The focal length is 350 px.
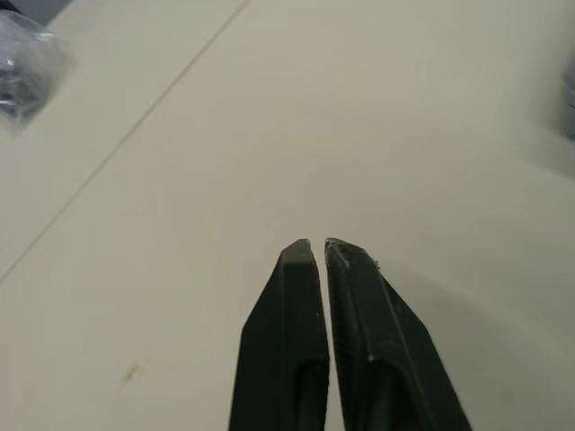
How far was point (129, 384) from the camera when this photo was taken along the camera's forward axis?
0.173 metres

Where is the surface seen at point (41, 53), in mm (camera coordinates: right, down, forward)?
(-314, -205, 442)

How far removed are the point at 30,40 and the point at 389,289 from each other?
556 millimetres

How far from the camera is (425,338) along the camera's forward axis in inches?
2.54

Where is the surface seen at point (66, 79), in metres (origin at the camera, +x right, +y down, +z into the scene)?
(-0.275, -0.168, 0.431)

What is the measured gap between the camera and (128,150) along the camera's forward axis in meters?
0.298

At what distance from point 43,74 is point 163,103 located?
236 millimetres

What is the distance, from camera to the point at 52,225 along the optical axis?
0.293m

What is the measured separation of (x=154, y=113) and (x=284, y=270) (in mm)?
280

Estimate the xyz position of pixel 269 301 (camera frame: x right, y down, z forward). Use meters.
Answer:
(-0.004, 0.017, 0.071)

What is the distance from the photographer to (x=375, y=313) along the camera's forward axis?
2.56 inches

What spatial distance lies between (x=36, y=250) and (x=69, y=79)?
0.249m

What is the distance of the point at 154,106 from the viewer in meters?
0.315

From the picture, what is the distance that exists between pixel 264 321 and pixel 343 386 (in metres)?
0.020

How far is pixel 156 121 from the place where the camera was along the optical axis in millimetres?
302

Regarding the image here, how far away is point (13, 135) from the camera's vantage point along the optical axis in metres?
0.412

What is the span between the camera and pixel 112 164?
29.8 cm
